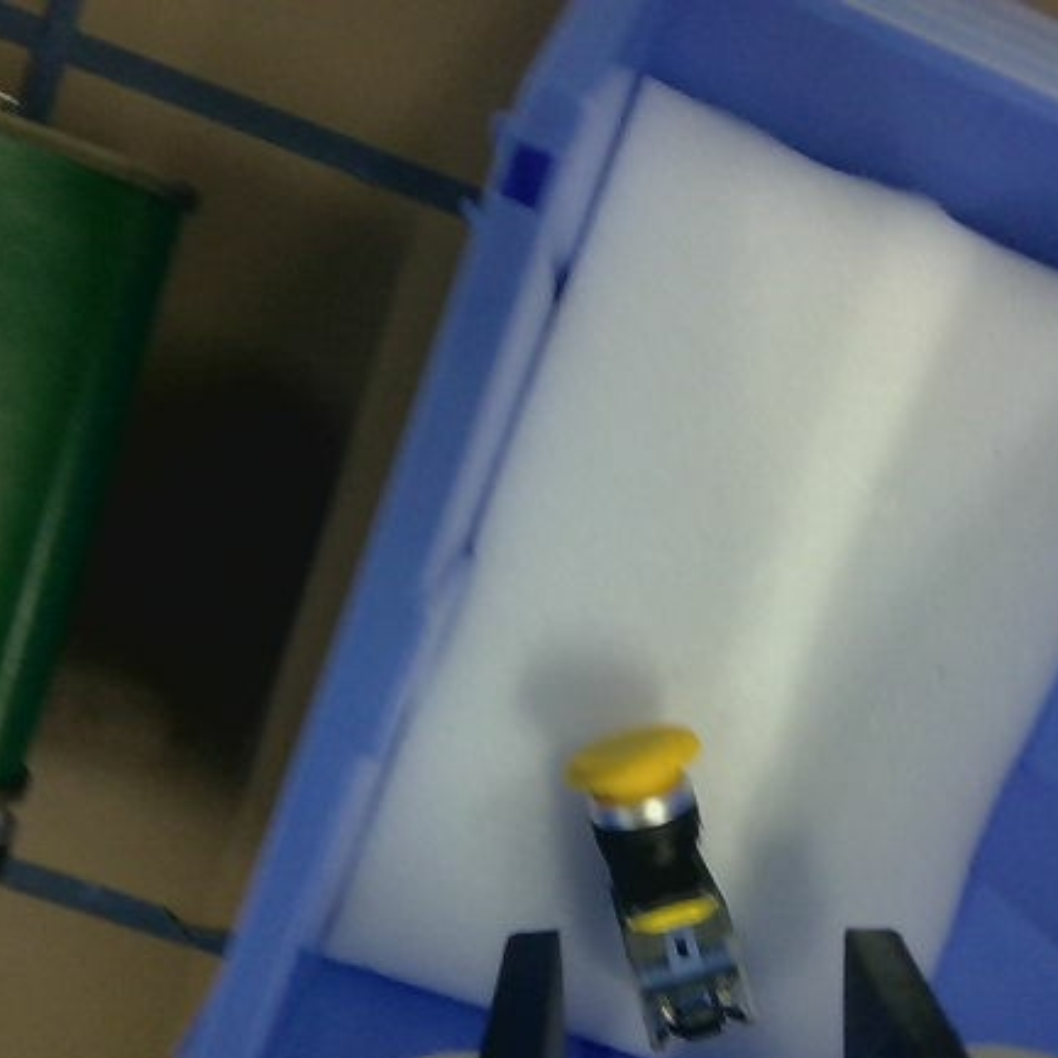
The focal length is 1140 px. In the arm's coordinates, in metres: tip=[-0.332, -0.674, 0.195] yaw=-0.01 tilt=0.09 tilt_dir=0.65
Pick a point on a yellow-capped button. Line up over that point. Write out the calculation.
Yellow-capped button: at (631, 768)
Spot straight below the gripper: (626, 774)
Gap right in the picture ~ 0.001 m
Gap up in the picture ~ 0.002 m
Picture right, in the arm's axes = (cos(yaw), sin(yaw)) = (cos(-0.01), sin(-0.01)) = (1.000, -0.010)
Picture up, in the arm's axes = (-sin(yaw), cos(yaw)) = (0.010, 1.000)
Move = gap right * picture right + gap up * picture up = 0.001 * (1.000, -0.010) + 0.002 * (0.010, 1.000) = (0.001, 0.002) m
Goal = tip + move = (-0.332, -0.674) + (0.001, 0.002) = (-0.331, -0.672) m
Distance to move = sqrt(0.001**2 + 0.002**2) = 0.002 m
Lined up to begin with (within 0.02 m)? 0.002 < 0.02, so yes
